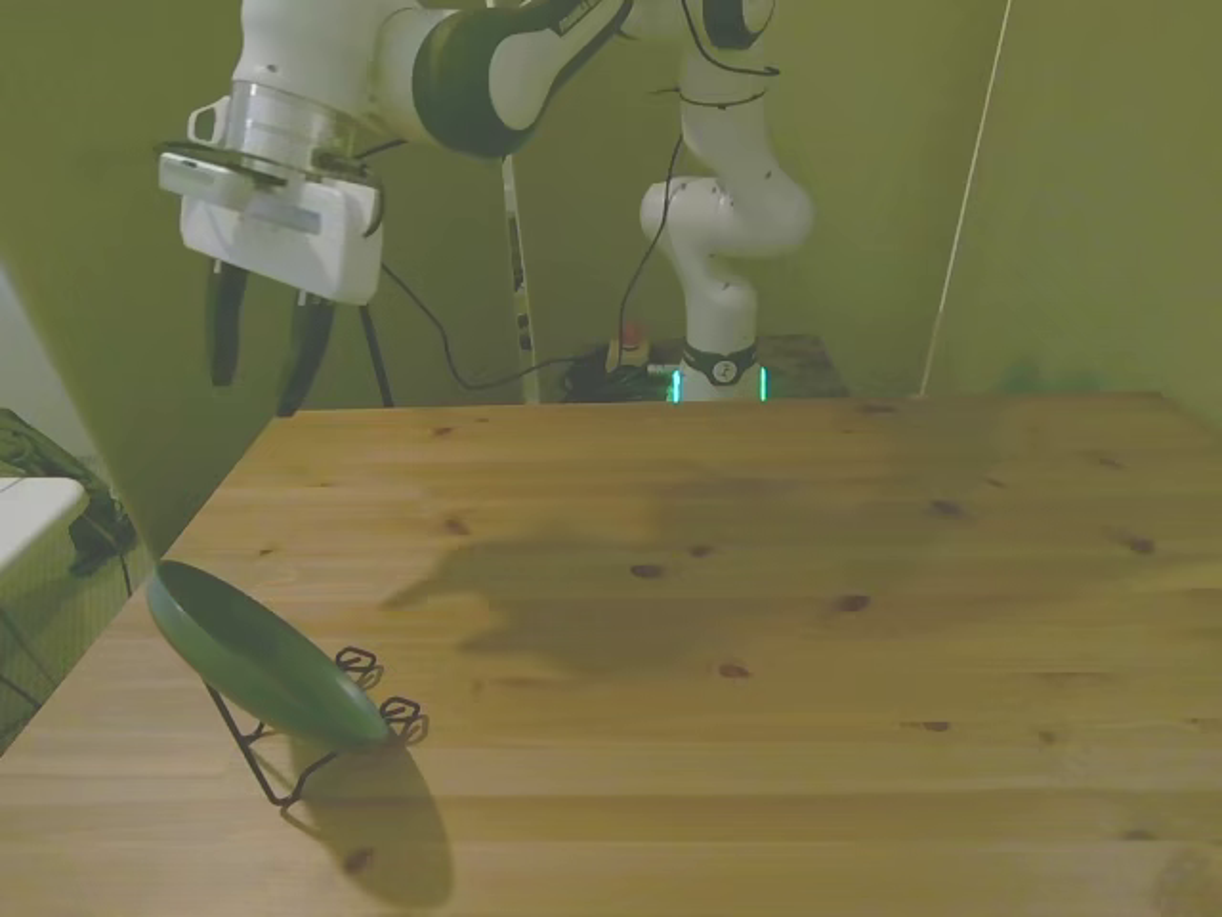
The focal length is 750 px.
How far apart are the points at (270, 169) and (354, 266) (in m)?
0.096
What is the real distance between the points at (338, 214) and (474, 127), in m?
0.115
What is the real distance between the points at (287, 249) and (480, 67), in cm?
18.4
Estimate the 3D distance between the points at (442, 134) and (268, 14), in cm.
12.7
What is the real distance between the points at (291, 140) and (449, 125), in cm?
10.7
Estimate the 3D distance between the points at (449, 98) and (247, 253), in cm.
18.9
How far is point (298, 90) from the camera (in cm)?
50.2
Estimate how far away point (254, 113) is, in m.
0.503
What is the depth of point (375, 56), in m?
0.550
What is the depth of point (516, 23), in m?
0.524
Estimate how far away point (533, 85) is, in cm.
54.0
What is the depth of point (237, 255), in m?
0.559
